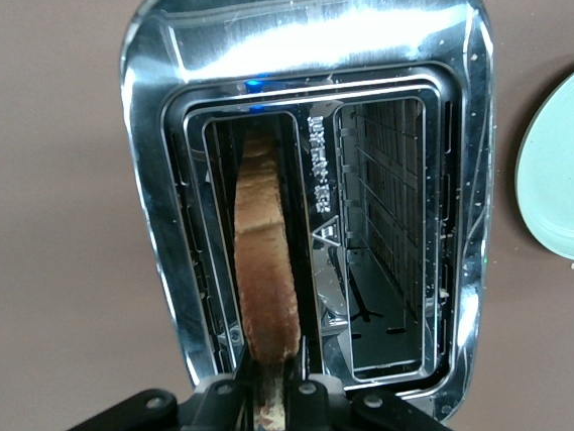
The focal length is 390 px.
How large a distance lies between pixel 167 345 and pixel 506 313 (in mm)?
359

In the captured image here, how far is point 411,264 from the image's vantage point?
194 millimetres

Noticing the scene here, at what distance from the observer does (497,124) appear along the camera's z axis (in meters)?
0.339

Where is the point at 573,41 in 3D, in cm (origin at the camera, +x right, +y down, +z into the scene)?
(24.2, -14.7, 31.7)

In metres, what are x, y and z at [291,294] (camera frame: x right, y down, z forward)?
(0.001, 0.025, 0.125)

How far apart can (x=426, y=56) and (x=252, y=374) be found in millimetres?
132

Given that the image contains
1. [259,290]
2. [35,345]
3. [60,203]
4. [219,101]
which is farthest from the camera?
[35,345]

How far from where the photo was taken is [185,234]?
0.164 meters

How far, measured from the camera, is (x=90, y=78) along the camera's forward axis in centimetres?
31.1

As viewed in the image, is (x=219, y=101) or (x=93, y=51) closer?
(x=219, y=101)

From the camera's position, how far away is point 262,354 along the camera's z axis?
13.2 centimetres

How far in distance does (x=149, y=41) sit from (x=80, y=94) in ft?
0.706

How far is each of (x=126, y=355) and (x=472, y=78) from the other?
0.400 meters

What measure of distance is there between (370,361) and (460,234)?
0.082 m

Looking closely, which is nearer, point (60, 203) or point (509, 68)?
point (509, 68)

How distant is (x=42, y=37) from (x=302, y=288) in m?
0.283

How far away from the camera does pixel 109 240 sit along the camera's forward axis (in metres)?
0.359

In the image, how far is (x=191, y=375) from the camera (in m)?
0.190

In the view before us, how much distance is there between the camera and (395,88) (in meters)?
0.147

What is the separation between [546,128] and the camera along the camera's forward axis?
0.331 m

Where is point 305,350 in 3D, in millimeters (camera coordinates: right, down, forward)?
(7, 52, 151)

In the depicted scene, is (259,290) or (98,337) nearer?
(259,290)

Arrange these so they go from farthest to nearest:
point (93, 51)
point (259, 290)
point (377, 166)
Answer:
point (93, 51)
point (377, 166)
point (259, 290)
